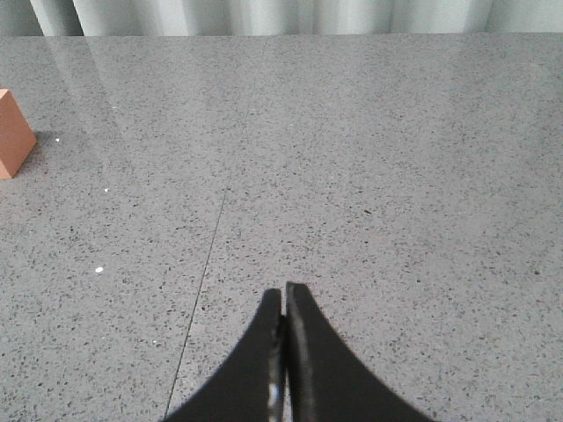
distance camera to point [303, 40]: 609 millimetres
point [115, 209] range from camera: 373 millimetres
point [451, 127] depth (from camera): 442 millimetres
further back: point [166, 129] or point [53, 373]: Point [166, 129]
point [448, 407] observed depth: 244 millimetres
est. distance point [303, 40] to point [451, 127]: 265 millimetres
